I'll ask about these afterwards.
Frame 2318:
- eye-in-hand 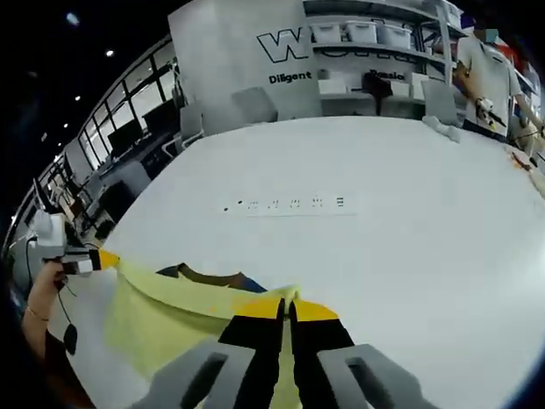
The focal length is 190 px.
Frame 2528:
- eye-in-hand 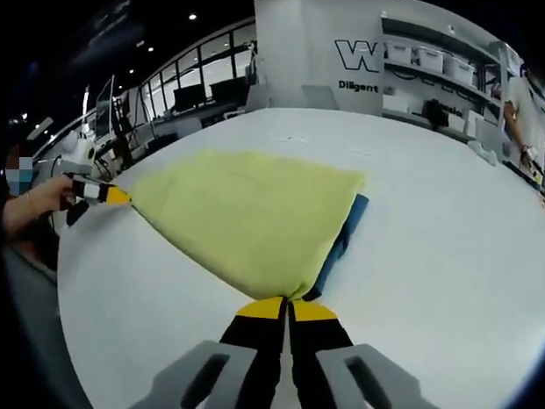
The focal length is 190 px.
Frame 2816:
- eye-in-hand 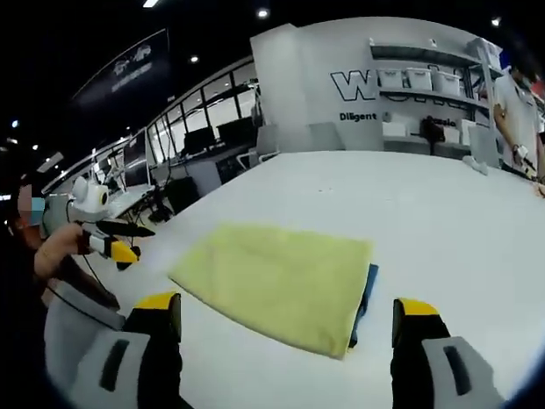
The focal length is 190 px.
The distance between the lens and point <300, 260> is 31 centimetres.
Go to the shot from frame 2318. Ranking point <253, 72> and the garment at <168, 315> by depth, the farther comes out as point <253, 72>.
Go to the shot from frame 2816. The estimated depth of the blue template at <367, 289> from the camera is 22 centimetres.
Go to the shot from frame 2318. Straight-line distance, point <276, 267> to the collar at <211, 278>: 10 centimetres.
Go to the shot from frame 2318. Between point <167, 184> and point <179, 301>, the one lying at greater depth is point <167, 184>.
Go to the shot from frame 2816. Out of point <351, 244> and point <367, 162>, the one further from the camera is point <367, 162>.
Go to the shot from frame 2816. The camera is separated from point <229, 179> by 232 centimetres.
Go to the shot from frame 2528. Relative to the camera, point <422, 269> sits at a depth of 12 centimetres.
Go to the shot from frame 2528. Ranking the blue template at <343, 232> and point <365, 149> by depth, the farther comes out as point <365, 149>.
